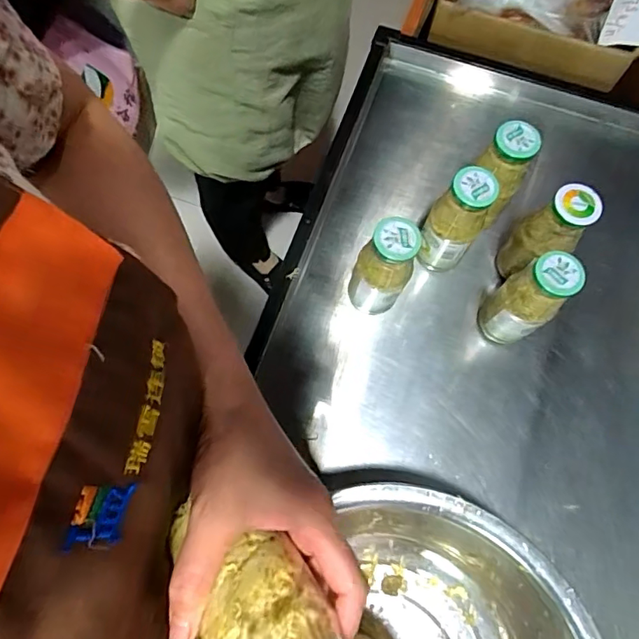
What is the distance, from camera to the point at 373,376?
0.65 m

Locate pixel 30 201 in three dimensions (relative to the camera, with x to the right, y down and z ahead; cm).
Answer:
(-8.8, -3.6, 15.3)

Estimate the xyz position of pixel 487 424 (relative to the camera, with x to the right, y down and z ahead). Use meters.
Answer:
(0.212, 0.132, 0.642)

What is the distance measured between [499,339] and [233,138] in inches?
20.74

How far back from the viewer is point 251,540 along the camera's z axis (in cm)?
26.6

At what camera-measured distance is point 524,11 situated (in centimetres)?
78.2

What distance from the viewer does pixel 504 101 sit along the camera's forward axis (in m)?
0.79

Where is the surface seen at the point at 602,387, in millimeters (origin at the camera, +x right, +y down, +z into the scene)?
(347, 83, 625)

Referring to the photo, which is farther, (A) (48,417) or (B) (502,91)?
(B) (502,91)

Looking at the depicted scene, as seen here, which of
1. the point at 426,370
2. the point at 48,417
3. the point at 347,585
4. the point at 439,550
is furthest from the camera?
the point at 426,370

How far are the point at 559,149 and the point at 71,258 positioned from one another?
81.9 cm

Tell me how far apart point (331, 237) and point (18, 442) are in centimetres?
60.5

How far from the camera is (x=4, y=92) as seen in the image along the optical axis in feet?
0.74

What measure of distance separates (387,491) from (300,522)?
0.839 feet

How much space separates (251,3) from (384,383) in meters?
0.51

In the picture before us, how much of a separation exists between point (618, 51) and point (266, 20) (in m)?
0.51

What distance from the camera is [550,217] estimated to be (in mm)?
555

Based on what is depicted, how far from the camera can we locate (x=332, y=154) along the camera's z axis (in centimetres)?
71.2

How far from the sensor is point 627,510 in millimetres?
625

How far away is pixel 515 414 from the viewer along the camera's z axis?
0.64 metres

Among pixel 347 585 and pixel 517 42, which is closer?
pixel 347 585

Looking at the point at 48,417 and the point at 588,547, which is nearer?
the point at 48,417

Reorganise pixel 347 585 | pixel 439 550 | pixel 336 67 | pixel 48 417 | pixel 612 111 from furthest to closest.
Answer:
1. pixel 336 67
2. pixel 612 111
3. pixel 439 550
4. pixel 347 585
5. pixel 48 417
